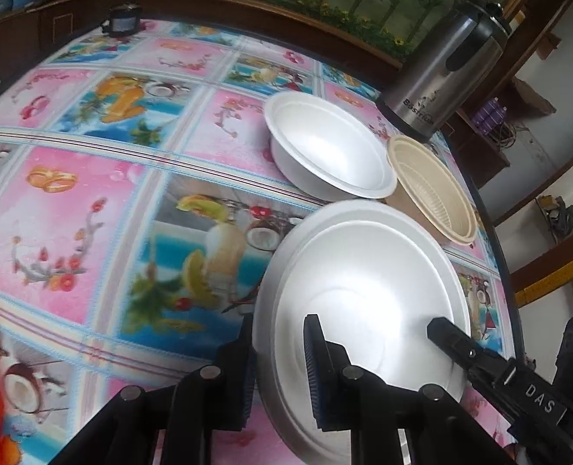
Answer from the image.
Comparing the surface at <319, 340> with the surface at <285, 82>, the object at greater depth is the surface at <285, 82>.
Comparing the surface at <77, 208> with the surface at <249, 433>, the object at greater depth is the surface at <77, 208>.
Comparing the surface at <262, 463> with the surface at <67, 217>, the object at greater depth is the surface at <67, 217>.
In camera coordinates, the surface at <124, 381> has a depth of one hundred eight millimetres.
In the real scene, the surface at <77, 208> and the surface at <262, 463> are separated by two hundred three millimetres, point to point.
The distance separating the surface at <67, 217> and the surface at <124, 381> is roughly one hundred sixteen millimetres.
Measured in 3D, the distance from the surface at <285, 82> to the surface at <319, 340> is three hundred sixty-one millimetres.
